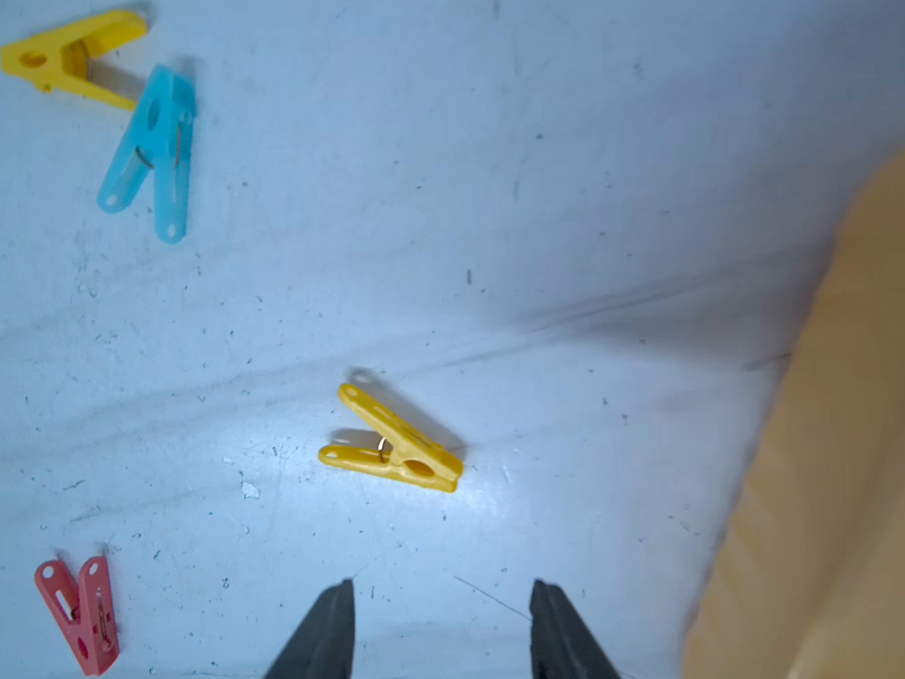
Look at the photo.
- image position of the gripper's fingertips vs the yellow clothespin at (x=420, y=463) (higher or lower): Lower.
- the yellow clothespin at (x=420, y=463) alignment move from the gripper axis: Left by 11 millimeters and down by 29 millimeters.
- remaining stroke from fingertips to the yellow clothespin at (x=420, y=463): 80 millimeters.
